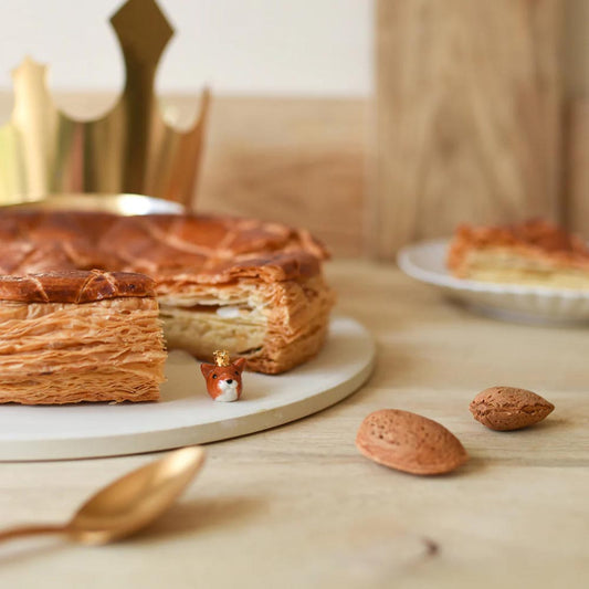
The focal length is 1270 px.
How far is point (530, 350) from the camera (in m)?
0.574
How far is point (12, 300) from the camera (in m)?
0.465
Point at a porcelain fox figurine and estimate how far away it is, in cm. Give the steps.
Position in the image: (223, 377)
Edges: (221, 350), (227, 401)
Apparent size = √((227 − 221)² + (401 − 350)²) = 51 px
True size ≈ 1.9 cm
Depth = focal length × true size ÷ apparent size = 1270 × 1.9 ÷ 51 = 47.3 cm
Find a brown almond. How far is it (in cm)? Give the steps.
Position in the image: (409, 442)
Edges: (358, 429), (467, 458)
Apparent size = √((467 − 358)² + (458 − 429)²) = 113 px
True size ≈ 3.8 cm
Depth = focal length × true size ÷ apparent size = 1270 × 3.8 ÷ 113 = 42.7 cm
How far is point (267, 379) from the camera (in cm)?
50.5
